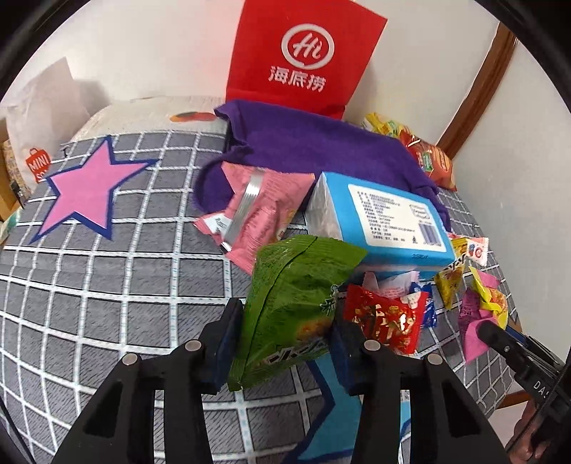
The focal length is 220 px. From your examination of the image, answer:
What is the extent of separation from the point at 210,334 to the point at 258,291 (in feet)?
0.098

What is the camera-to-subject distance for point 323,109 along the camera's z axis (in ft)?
1.114

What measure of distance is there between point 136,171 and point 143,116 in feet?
0.574

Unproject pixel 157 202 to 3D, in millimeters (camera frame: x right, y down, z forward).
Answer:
(-123, -45, 189)

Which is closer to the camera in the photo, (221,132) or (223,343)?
(223,343)

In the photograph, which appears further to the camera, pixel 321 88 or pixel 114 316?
pixel 321 88

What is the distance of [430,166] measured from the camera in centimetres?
36.8

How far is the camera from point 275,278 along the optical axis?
0.314 feet

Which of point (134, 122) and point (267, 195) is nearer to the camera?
point (267, 195)

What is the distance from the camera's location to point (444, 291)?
21.3 centimetres

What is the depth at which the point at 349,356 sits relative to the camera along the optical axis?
0.072 m

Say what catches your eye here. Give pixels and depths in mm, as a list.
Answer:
- green snack bag (289, 307): 89 mm

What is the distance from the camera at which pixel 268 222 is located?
0.527 feet

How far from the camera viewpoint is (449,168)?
391 mm

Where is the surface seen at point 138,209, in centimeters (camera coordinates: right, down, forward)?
(-14.1, -3.8, 18.0)

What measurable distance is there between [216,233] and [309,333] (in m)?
0.117

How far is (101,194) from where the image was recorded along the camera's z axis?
17.6 cm

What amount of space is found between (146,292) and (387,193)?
233 mm
